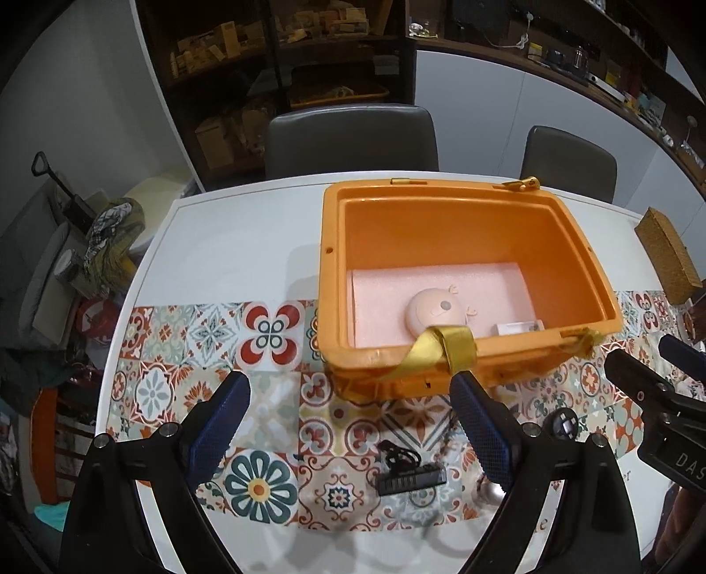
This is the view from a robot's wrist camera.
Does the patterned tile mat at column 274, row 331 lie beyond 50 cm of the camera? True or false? false
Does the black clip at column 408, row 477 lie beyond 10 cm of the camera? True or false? true
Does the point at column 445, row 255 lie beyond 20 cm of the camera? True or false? true
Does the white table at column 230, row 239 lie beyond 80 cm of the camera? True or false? false
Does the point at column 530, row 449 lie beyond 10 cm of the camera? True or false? false
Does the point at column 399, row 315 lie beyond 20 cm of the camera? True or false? true
